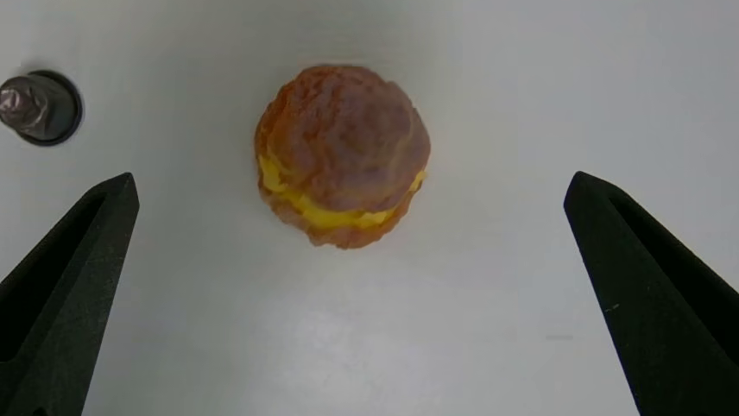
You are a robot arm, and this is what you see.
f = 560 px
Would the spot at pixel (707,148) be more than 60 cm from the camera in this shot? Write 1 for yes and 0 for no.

0

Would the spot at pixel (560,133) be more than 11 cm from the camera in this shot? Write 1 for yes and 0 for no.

1

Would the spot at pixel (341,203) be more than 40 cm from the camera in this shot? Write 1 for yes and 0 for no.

0

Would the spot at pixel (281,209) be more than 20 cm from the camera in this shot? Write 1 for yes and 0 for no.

1

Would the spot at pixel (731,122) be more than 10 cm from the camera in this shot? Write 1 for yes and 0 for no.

1

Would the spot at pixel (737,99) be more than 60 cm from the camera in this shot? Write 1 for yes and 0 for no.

0

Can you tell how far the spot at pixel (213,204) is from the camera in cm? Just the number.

26.3

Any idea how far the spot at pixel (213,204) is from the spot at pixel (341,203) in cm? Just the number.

7.9

